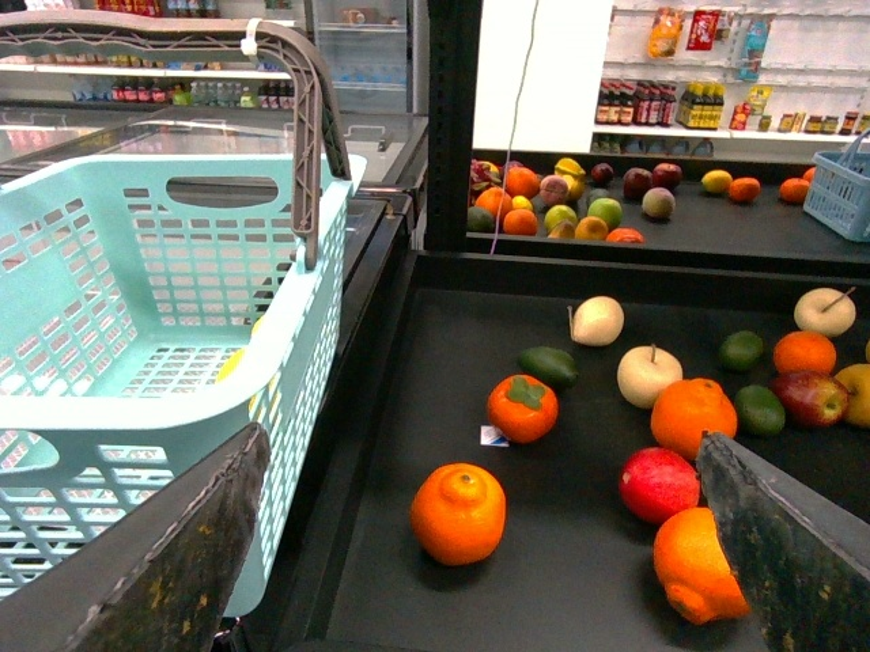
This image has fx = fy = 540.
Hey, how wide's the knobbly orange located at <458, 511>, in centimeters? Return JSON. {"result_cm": 9.2}
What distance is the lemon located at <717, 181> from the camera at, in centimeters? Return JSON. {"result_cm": 157.0}
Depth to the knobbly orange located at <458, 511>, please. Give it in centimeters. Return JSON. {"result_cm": 49.1}
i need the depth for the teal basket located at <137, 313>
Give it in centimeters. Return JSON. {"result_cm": 55.1}
